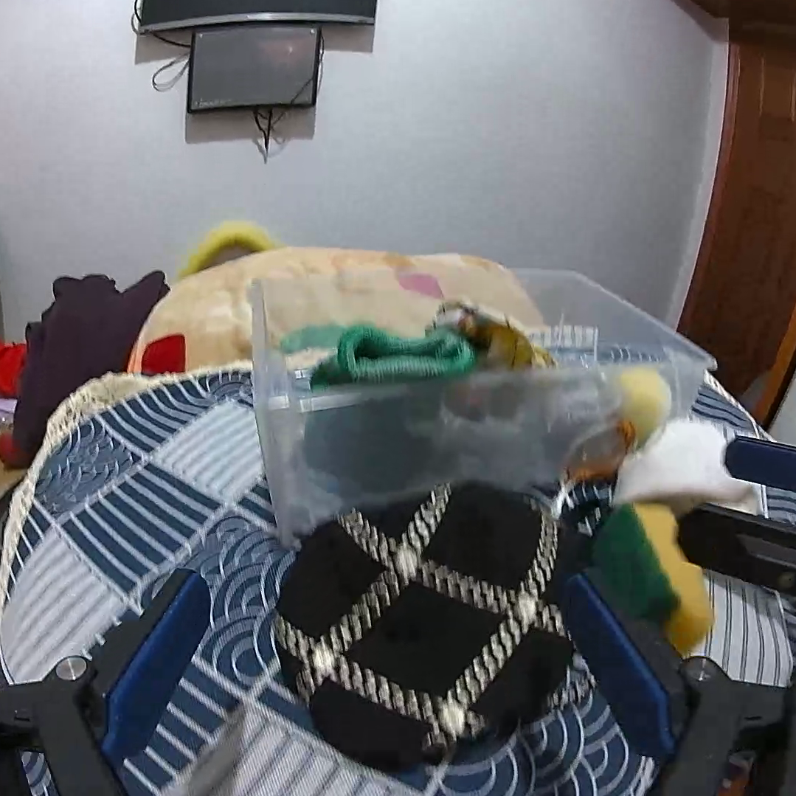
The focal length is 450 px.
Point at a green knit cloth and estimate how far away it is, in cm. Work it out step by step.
Location: (369, 355)
Edge pixels: (328, 358), (469, 344)
Span in pixels = √((469 - 328)² + (358 - 344)²) = 142 px
Actual span ≈ 5.8 cm
Depth = focal length × actual span / span in pixels = 450 × 5.8 / 142 = 18.4 cm
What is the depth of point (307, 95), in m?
1.055
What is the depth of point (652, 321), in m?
0.263
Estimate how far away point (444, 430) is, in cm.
19.3
